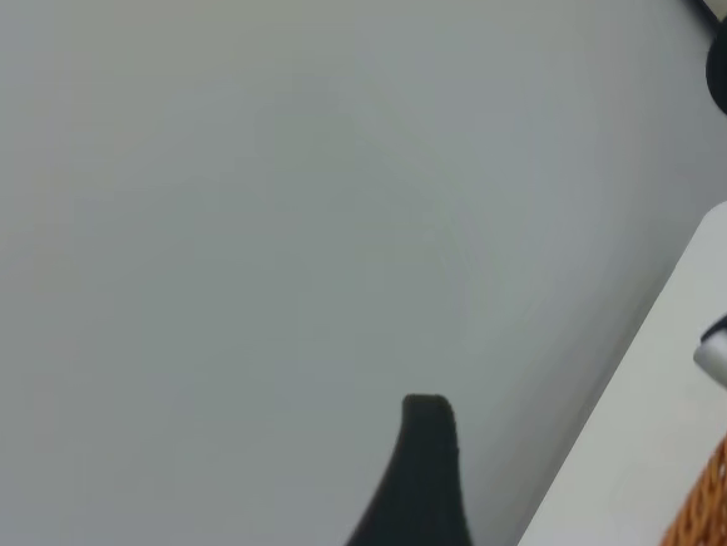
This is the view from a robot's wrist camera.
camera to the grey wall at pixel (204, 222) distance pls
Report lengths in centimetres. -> 58 cm
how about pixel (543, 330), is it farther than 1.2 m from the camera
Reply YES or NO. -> NO
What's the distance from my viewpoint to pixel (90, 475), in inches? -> 21 in
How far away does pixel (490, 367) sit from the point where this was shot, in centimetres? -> 76 cm
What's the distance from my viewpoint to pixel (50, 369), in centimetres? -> 52 cm
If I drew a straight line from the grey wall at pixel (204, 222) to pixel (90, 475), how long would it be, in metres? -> 0.20 m
